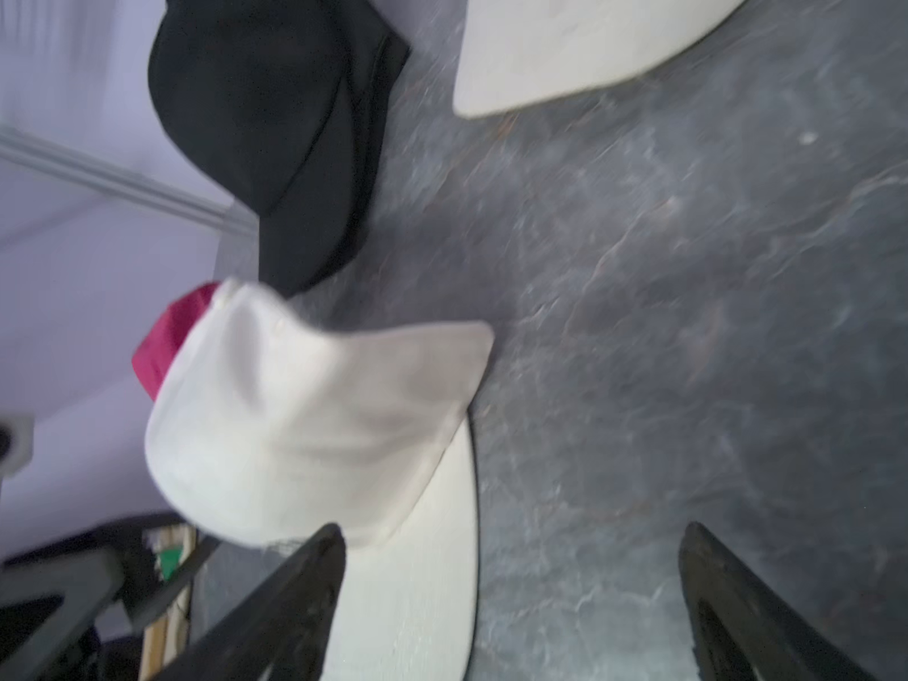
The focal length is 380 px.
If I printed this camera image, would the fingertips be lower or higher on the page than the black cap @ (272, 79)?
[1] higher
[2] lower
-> [2]
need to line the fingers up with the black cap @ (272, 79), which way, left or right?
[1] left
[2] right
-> [1]
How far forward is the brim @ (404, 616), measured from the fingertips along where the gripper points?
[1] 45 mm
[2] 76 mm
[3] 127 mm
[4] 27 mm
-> [1]
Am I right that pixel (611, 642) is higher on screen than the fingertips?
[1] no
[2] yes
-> [1]
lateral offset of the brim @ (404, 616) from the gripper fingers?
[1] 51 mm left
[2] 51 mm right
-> [1]
